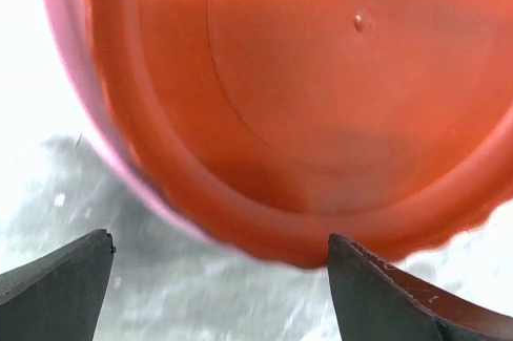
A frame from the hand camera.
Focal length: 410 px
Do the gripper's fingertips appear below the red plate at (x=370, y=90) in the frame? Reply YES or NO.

YES.

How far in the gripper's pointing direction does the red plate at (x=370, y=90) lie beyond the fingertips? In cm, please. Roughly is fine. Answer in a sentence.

Looking down the gripper's axis, the fingertips are behind the red plate by 4 cm.

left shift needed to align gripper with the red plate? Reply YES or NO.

NO

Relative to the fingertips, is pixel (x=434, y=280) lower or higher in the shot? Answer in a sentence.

Pixel (x=434, y=280) is lower in the shot.

